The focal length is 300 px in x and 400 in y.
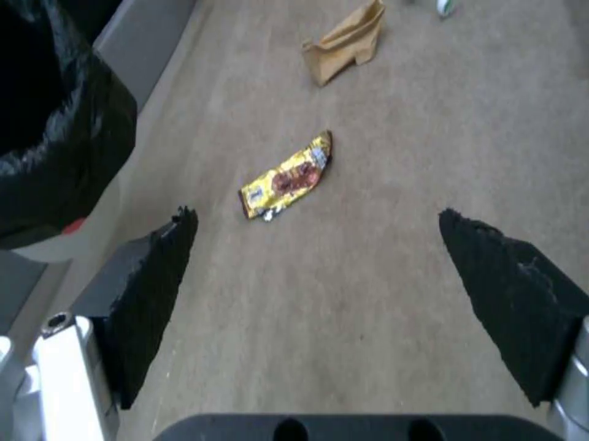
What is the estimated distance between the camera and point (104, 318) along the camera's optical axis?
73 millimetres

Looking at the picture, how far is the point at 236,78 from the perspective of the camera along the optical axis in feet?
2.770

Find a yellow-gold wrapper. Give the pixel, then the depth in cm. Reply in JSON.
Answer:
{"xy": [286, 177], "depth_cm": 58.3}

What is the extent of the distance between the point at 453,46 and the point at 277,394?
0.568 meters

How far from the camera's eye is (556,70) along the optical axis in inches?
18.23

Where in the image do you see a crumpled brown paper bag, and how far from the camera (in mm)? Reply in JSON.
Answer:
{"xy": [346, 43], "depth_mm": 650}

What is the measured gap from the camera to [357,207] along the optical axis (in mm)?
504

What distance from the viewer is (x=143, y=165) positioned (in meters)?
0.850

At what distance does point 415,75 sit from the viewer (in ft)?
1.898

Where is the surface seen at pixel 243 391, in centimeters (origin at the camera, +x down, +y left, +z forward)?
(19.3, 7.7, 45.0)

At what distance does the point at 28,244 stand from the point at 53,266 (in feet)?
1.786

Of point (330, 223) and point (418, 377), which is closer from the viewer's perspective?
point (418, 377)

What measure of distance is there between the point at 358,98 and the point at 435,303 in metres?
0.355

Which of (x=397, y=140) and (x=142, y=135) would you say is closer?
(x=397, y=140)

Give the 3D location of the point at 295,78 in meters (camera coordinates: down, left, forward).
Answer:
(-0.265, -0.001, 0.731)

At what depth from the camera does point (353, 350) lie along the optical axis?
16.18 inches

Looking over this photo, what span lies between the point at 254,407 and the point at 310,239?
0.216 meters

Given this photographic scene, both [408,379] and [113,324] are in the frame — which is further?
[408,379]

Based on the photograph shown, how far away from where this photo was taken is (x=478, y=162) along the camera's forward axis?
0.451 metres
